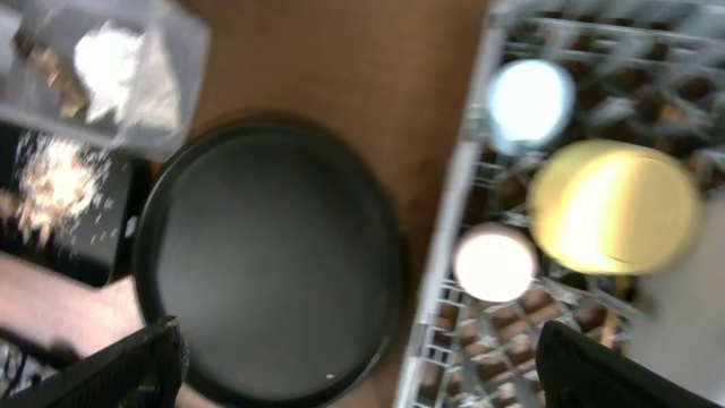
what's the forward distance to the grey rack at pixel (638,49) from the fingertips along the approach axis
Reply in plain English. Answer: The grey rack is 0.32 m ahead.
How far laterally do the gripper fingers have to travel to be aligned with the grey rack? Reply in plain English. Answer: About 0.27 m right, I think.
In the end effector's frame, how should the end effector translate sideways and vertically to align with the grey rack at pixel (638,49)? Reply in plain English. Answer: It's 0.27 m right and 0.06 m up in the gripper's frame.
